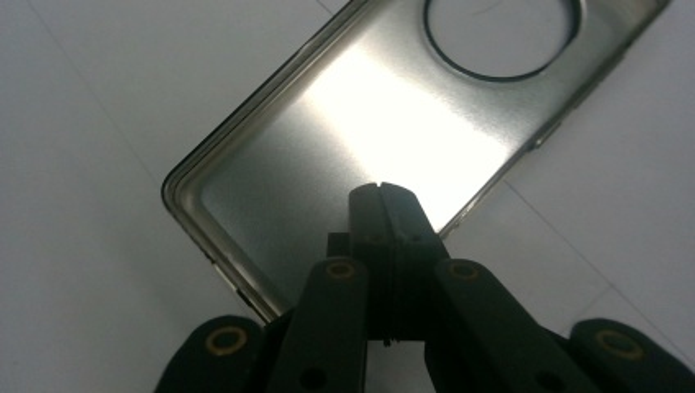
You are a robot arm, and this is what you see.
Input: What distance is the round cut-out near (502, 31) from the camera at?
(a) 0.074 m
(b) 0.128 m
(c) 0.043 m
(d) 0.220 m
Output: (b) 0.128 m
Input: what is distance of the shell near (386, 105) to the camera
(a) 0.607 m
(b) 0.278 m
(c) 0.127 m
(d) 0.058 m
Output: (c) 0.127 m
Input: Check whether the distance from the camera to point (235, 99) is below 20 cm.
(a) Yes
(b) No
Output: (a) Yes
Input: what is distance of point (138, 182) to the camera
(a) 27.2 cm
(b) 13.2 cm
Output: (b) 13.2 cm
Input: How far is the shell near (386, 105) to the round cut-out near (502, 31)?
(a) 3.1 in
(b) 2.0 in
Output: (b) 2.0 in
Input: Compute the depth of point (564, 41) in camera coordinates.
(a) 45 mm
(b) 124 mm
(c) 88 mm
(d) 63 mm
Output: (b) 124 mm
